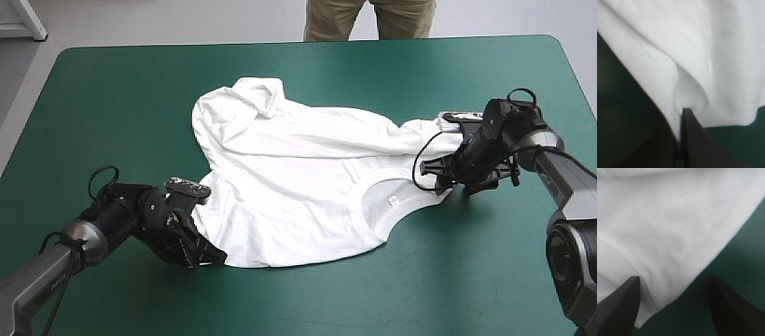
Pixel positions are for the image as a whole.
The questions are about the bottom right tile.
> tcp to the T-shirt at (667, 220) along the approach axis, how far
0.5 in
